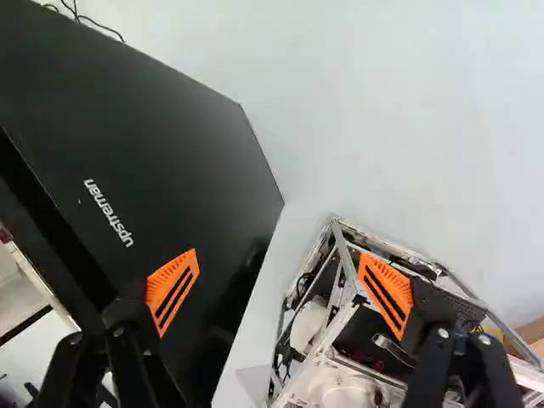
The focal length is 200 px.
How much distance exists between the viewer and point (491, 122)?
735mm

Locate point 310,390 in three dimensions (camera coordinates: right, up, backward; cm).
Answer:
(7.7, -41.7, -46.7)

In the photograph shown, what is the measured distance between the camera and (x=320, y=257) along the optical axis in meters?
0.924

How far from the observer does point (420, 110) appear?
75.7 cm

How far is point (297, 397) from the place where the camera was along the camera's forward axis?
18.46 inches

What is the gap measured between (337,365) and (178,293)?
0.474m

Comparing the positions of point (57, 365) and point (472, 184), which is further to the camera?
point (472, 184)

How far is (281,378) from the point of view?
635mm

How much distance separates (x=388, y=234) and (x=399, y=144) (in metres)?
0.389

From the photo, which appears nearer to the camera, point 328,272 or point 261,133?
point 328,272

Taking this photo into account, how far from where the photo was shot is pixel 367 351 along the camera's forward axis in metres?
0.476

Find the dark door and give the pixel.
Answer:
[161, 161]

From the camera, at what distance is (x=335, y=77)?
2.498ft

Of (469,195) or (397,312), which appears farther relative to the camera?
(469,195)

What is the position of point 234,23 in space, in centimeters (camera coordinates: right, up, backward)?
(-16.4, 71.1, -74.6)

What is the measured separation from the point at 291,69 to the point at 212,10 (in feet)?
1.203

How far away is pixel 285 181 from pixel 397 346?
682mm

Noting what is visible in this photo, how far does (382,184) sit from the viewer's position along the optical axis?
0.859 metres
